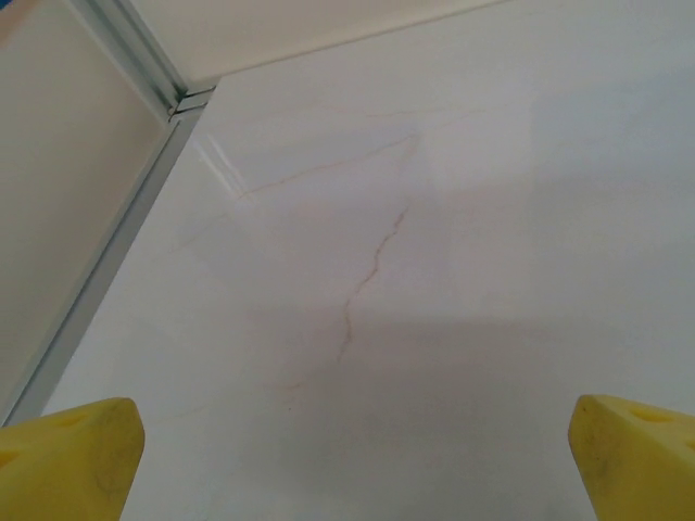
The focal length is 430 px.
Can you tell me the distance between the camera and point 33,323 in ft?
1.140

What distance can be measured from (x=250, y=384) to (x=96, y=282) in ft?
0.634

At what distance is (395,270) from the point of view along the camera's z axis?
0.226m

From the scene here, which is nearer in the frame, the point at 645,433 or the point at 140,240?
the point at 645,433

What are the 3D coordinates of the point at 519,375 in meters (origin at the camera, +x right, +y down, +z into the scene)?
(0.070, 0.047, 0.174)

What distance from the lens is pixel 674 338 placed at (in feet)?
0.537

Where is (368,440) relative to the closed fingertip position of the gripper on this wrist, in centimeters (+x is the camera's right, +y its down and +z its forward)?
(0.7, 4.1, 8.5)

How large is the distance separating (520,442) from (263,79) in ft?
1.240

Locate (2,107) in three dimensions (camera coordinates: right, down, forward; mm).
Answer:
(-278, -122, 340)

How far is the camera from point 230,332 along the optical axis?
0.777 ft

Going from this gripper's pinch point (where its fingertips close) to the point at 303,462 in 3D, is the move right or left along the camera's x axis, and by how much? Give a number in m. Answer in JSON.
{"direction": "left", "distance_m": 0.021}

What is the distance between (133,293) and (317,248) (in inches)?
5.23

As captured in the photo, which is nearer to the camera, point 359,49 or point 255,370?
point 255,370

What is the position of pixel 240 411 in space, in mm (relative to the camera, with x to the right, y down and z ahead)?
(-52, 74, 206)

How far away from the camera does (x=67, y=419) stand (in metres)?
0.082

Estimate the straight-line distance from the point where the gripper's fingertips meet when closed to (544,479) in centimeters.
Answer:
9.9

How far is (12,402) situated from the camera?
0.290 metres

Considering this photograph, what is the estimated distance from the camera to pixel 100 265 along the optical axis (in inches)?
13.58

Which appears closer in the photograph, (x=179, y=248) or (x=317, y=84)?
(x=179, y=248)

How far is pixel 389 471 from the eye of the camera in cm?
16.9

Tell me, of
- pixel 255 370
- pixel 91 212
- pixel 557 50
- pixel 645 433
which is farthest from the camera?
pixel 91 212

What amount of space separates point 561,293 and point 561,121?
120mm

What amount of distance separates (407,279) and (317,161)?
0.420ft

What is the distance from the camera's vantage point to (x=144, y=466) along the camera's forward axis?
205mm

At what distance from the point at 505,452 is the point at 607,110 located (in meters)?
0.202

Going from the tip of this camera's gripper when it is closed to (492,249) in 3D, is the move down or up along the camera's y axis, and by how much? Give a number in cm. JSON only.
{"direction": "up", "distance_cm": 4.0}

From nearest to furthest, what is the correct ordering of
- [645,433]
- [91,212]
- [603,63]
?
[645,433], [603,63], [91,212]
